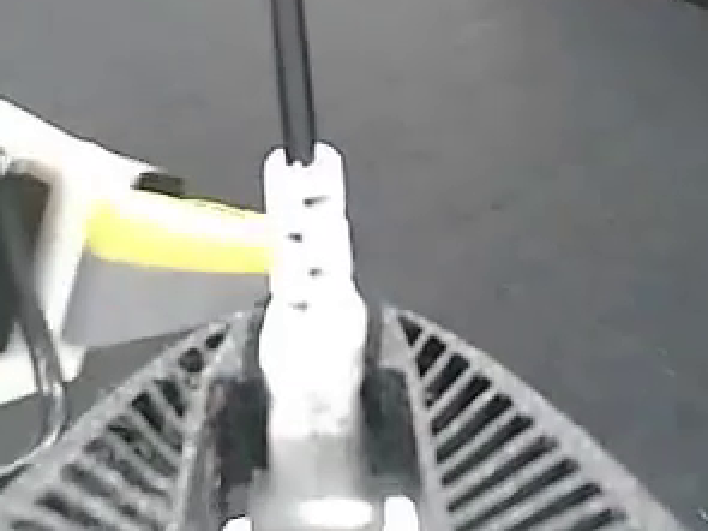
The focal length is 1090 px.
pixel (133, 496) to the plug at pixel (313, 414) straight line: 0.029 m.
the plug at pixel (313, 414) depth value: 0.126 m.
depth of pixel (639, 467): 0.309 m.
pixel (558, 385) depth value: 0.335 m.
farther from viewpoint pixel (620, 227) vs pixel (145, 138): Pixel (145, 138).
